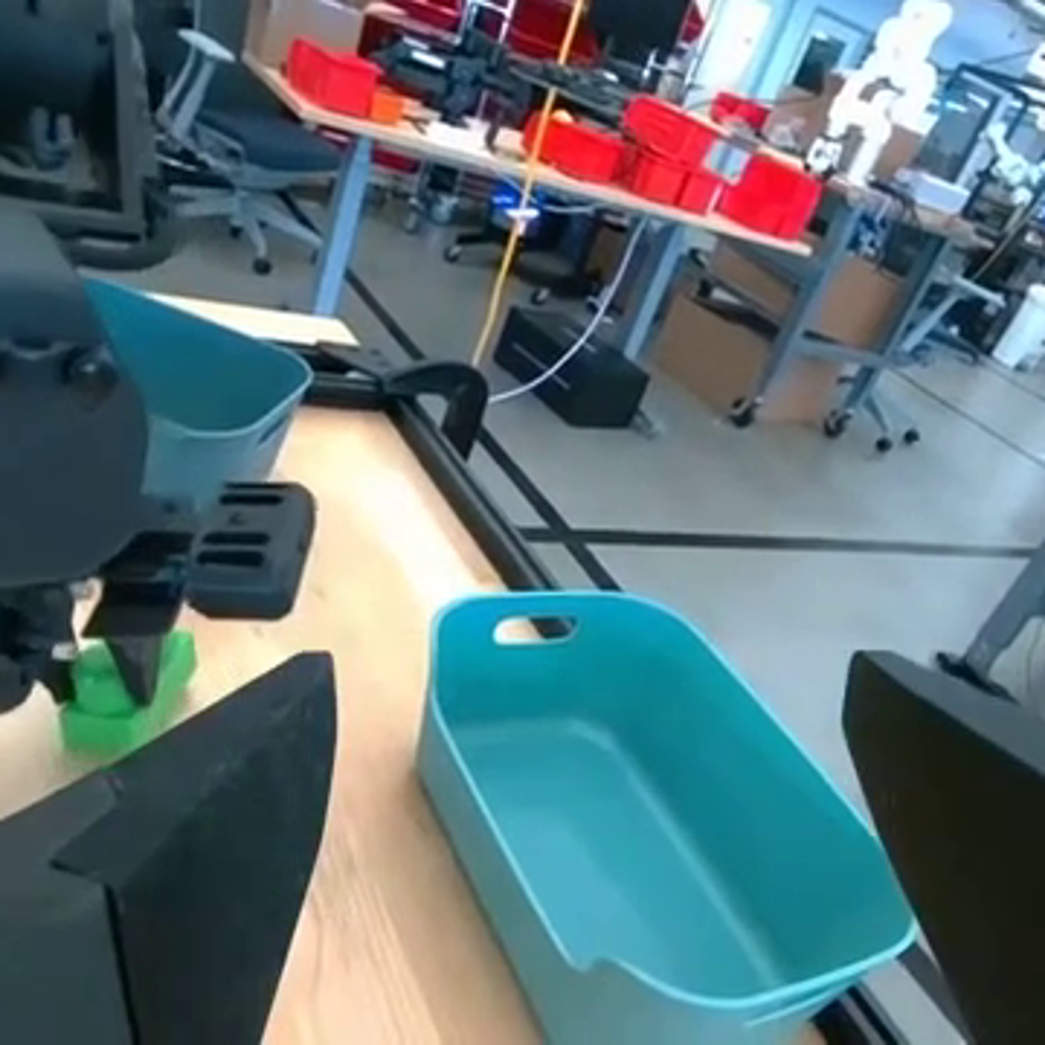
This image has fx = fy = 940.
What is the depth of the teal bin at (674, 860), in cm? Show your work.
True span ≈ 14.9 cm
Edges: (476, 896), (790, 739)
Span in pixels = √((790 − 476)² + (896 − 739)²) = 351 px
Distance from the camera = focal length × true span / span in pixels = 940 × 14.9 / 351 = 39.9 cm
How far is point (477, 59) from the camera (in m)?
2.679
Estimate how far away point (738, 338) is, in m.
3.567
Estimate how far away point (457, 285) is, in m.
4.004
